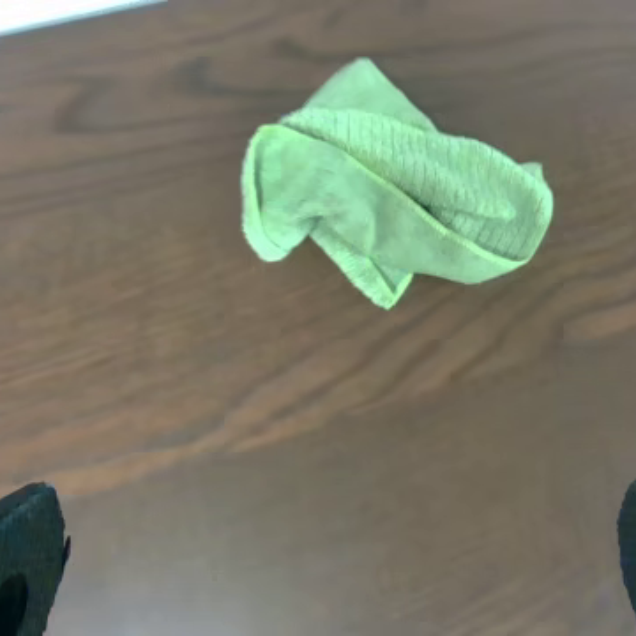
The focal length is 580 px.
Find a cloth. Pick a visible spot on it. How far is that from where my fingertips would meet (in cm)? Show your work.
Where the fingertips would meet: at (330, 526), depth ≈ 9.5 cm
Cloth: at (410, 200), depth ≈ 36.1 cm
Ahead = object depth - fingertip depth = 36.1 - 9.5 = 26.6 cm
Right of the fingertips ≈ 5.0 cm
Down from the fingertips ≈ -10.7 cm
Total distance = √(ahead² + right² + down²) = √(26.6² + 5.0² + (-10.7)²) = 29.1 cm
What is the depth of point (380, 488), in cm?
33.7
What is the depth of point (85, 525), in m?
0.326
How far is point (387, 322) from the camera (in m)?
0.367
